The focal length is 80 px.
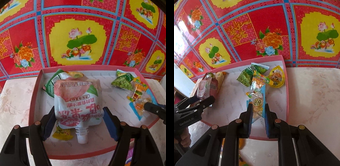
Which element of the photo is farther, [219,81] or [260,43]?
[219,81]

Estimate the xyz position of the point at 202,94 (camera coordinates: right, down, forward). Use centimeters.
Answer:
(-13.4, 2.7, 15.6)

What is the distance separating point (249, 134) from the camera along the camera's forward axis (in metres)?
0.066

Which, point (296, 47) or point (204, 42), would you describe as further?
point (204, 42)

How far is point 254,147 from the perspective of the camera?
0.336ft

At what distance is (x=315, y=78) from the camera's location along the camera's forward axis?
0.458 ft

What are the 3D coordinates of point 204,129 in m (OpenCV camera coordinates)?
(-0.148, 0.126, 0.152)

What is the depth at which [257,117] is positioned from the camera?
0.370 feet

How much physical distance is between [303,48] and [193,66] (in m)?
0.410

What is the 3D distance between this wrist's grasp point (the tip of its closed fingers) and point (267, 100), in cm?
2.8

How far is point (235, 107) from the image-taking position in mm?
165

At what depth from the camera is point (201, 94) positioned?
156 mm

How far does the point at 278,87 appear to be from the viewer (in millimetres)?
158

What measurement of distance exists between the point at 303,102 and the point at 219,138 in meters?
0.142

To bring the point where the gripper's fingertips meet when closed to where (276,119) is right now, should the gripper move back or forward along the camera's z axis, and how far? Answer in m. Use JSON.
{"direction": "back", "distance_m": 0.050}

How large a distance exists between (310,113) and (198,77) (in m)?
0.484

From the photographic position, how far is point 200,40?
0.159 metres

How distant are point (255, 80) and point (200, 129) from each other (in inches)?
8.51

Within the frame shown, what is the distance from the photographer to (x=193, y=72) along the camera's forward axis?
0.999ft

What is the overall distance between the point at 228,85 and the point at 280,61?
6.02 inches

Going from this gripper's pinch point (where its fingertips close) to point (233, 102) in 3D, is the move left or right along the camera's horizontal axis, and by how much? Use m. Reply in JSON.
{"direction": "left", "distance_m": 0.058}

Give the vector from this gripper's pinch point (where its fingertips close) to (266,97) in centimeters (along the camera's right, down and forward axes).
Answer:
(1.6, -1.2, 2.6)

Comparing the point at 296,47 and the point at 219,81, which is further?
the point at 219,81

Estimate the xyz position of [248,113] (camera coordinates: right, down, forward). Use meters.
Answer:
(-0.010, 0.038, 0.090)

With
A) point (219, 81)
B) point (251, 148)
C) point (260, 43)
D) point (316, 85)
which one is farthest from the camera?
point (219, 81)

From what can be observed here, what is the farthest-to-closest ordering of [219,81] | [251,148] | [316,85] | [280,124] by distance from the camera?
[219,81], [316,85], [251,148], [280,124]

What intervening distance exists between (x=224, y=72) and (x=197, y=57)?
13.2cm
